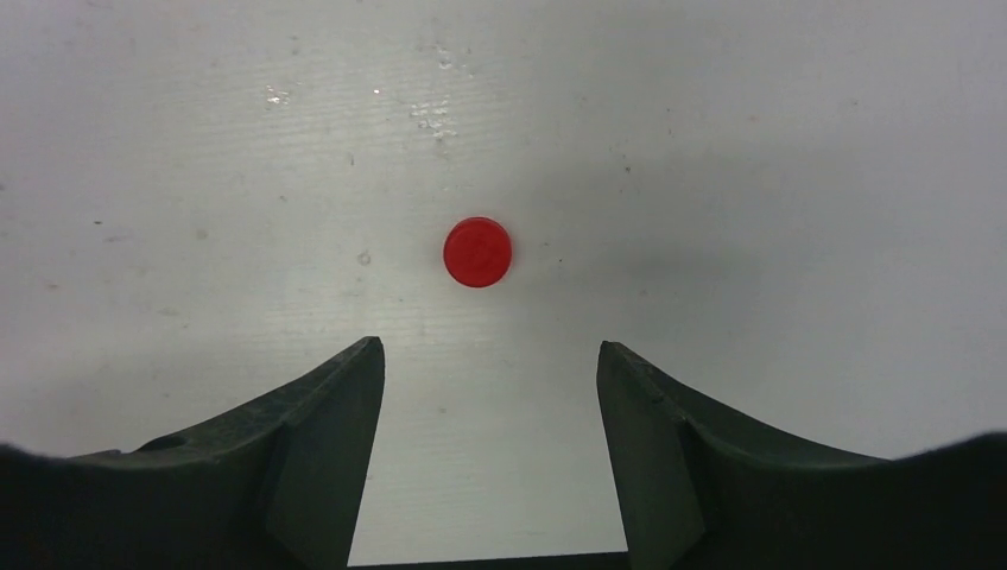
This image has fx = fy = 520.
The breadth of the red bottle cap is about 3.1 cm.
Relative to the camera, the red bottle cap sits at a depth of 23.9 cm.
